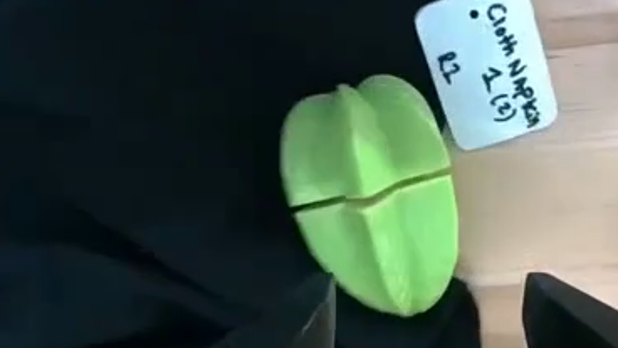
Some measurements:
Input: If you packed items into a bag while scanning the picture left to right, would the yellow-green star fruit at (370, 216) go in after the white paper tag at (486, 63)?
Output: No
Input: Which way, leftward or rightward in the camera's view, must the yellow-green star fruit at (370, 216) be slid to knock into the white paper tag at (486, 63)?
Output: Rightward
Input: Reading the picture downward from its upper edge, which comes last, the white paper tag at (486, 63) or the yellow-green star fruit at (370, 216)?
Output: The yellow-green star fruit
